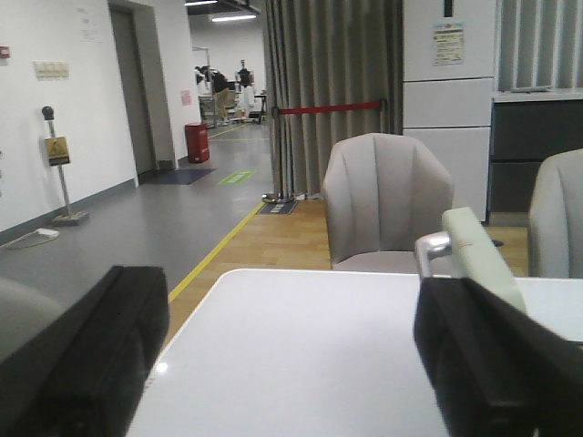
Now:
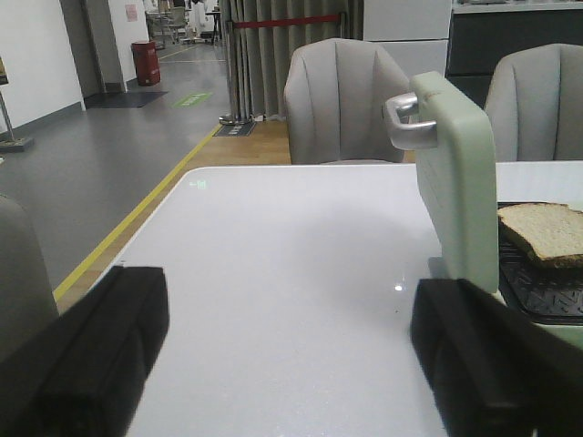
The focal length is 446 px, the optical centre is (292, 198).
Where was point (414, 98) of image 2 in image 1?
[447, 239]
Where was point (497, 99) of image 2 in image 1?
[543, 203]
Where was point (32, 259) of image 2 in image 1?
hidden
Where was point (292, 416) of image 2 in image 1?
out of view
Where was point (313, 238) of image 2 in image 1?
[346, 363]
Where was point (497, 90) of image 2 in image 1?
[542, 192]
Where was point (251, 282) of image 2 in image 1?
[279, 417]
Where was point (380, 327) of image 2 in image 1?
out of view
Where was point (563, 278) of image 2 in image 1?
out of view
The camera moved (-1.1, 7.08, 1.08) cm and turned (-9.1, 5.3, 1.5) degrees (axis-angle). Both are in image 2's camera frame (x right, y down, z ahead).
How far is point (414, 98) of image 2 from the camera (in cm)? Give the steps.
In image 1: (447, 239)
Lens distortion: small
Without the rotation = (447, 239) rotated by (9.1, -5.3, -1.5) degrees = (402, 164)
Parallax in y = 164 - 98 = 66 px
Pixels from centre = 164 - 198 = -34 px
Depth = (focal length * move down - pixels from centre * move ahead) / parallax = (446 * 7.08 - (-34) * 1.08) / 66 = (3157.68 - (-36.72)) / 66 = 3194.4 / 66 = 48.4 cm
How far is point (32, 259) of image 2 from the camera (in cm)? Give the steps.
In image 1: hidden, so can't triangulate
Estimated depth ≈ 80.9 cm
